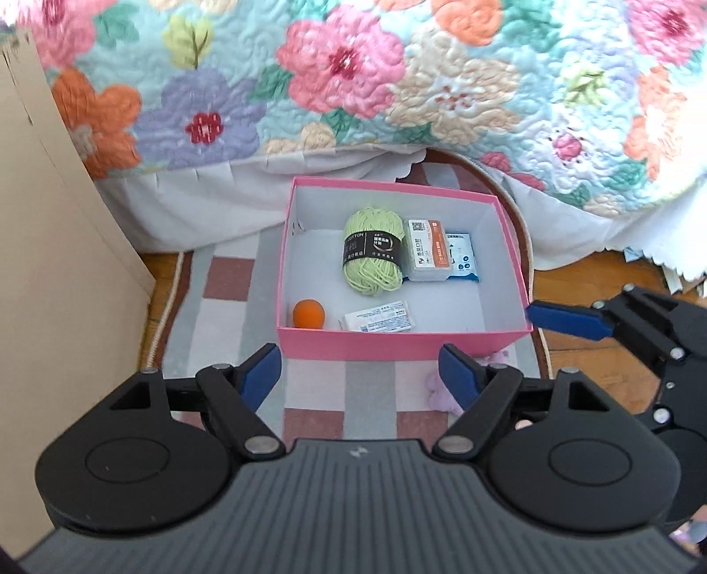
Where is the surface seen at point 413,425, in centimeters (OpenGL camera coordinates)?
(6.8, -18.5, -36.1)

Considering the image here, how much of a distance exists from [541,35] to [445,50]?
10.3cm

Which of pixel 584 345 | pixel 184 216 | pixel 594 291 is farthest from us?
pixel 594 291

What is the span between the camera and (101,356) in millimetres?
267

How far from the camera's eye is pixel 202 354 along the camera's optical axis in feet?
1.212

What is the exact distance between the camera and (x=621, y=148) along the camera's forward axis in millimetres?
276

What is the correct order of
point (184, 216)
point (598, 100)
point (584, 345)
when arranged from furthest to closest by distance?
point (584, 345)
point (184, 216)
point (598, 100)

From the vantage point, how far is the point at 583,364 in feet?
1.419

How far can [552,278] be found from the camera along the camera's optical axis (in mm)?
512

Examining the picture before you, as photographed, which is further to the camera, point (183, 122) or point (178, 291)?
point (178, 291)

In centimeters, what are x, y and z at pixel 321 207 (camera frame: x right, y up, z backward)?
(-4.7, 8.6, -43.9)

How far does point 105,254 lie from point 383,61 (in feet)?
1.191

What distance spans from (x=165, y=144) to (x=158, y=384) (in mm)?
343

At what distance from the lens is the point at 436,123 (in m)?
0.365

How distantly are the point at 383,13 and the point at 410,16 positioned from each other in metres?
0.031

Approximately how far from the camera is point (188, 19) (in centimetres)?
22.3

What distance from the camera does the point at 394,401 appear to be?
0.374m

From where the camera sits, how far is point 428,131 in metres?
0.380

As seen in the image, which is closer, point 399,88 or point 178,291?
point 399,88

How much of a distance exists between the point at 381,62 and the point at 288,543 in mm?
377

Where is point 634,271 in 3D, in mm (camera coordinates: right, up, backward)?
(643, 0, -562)

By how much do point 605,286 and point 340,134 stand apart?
22.51 inches
